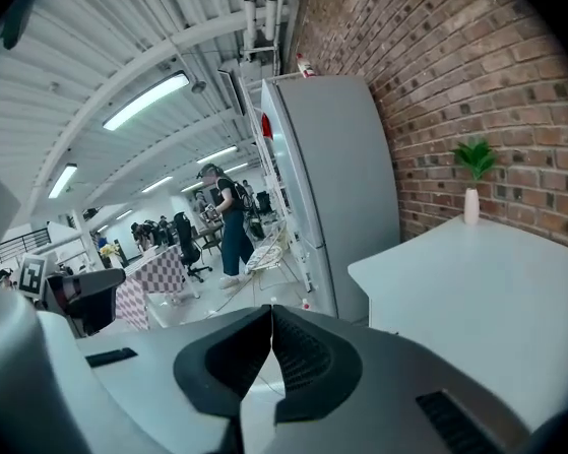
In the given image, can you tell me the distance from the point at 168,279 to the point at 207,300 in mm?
566

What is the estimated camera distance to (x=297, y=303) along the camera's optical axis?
1.302m

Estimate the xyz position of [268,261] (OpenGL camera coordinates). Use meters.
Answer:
(-0.120, -0.276, -1.200)

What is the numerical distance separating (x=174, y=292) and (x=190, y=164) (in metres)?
3.411

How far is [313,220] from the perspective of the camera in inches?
28.09

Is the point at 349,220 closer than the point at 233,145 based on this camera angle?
Yes

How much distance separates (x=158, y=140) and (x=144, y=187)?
1625 millimetres

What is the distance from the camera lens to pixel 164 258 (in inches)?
54.87

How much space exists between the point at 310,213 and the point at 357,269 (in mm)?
350

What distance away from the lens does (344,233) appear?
2.467ft

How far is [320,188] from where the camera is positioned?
689 millimetres

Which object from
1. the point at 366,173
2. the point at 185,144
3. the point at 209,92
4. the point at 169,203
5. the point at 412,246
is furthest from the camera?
the point at 169,203

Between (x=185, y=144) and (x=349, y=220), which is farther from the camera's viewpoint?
(x=185, y=144)

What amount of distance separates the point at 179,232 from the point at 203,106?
2277mm

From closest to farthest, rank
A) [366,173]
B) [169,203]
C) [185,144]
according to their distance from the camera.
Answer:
[366,173] → [185,144] → [169,203]

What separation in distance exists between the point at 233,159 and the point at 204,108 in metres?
1.629

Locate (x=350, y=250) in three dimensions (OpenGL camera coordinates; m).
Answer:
(0.348, -0.122, -0.777)

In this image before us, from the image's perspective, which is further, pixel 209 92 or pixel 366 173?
pixel 209 92

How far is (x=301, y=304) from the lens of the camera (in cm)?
127.9

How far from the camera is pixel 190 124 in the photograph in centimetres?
249.5

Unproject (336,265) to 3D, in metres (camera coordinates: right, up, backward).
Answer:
(0.280, -0.203, -0.784)

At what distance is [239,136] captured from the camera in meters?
3.676

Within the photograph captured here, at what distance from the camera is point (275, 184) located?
117.3 centimetres
